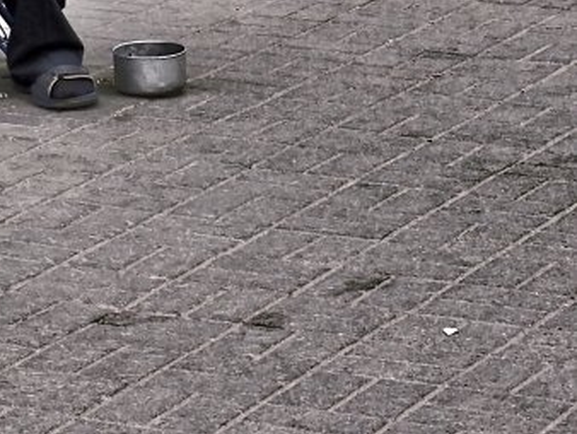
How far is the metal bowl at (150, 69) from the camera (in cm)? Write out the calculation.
Edges: (112, 69), (188, 69)
Physical size ≈ 15.8 cm
Apparent size = 188 - 112 = 76 px
Focal length ≈ 5130 px
Depth = focal length * physical size / apparent size = 5130 * 15.8 / 76 = 1066.5 cm
